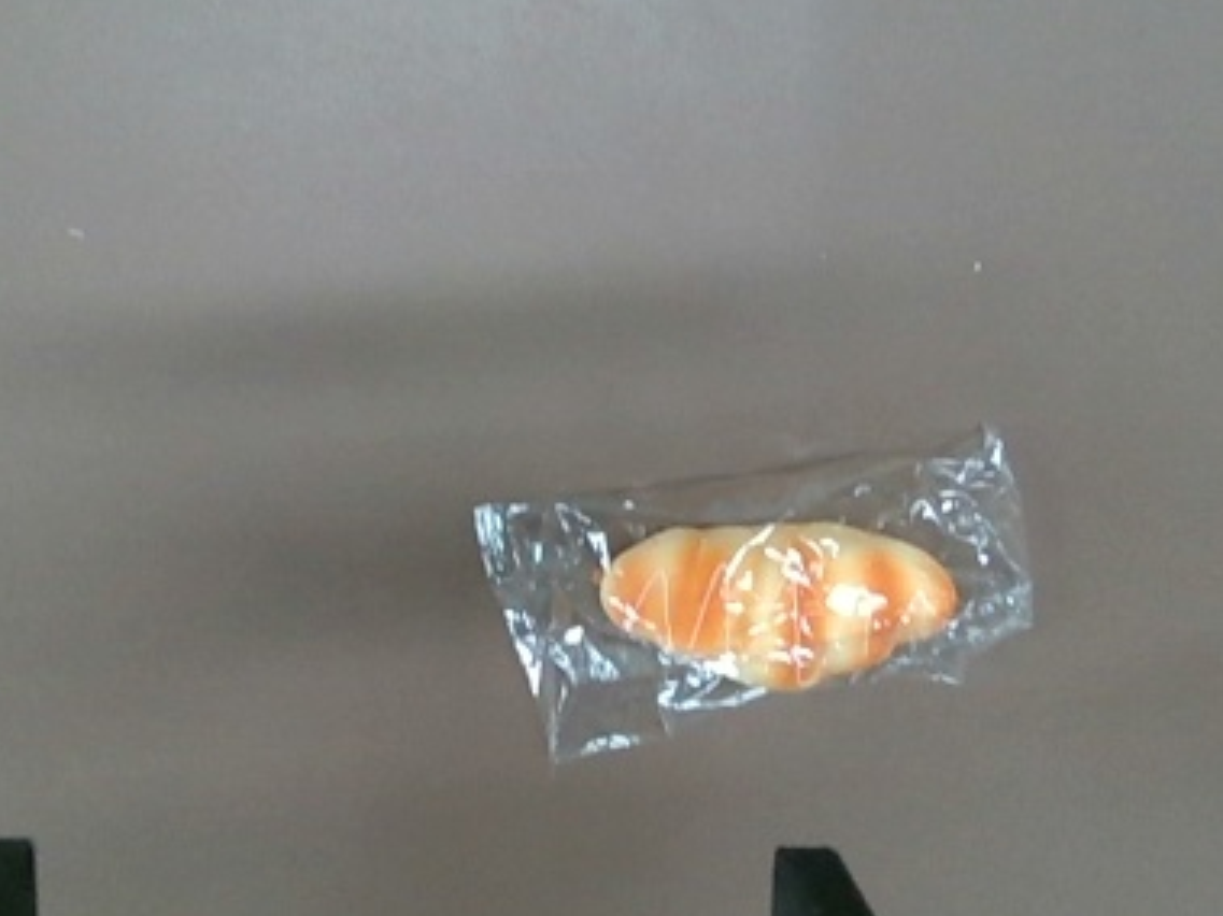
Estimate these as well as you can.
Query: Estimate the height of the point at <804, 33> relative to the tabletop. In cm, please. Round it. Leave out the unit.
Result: 0
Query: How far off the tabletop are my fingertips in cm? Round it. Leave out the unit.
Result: 31
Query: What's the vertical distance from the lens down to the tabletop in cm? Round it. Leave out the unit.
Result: 46
